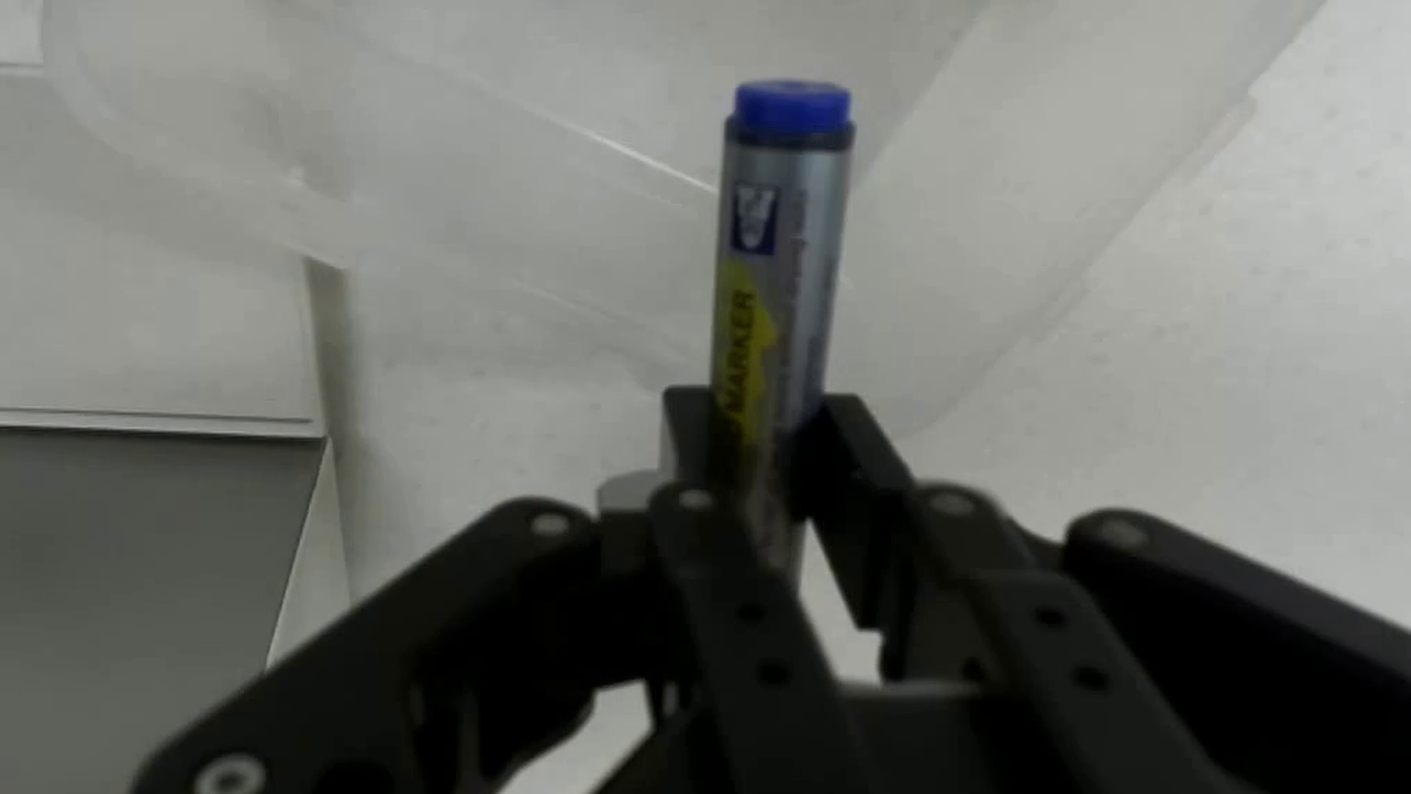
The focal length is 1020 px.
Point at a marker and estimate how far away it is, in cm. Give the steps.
Position in the image: (785, 158)
Edge pixels: (714, 321), (828, 333)
Apparent span = √((828 - 714)² + (333 - 321)²) = 115 px
Actual span ≈ 1.7 cm
Depth = focal length × actual span / apparent span = 1020 × 1.7 / 115 = 15.1 cm
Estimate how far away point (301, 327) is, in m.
0.254
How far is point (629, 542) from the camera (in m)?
0.127
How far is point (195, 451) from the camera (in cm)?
27.1
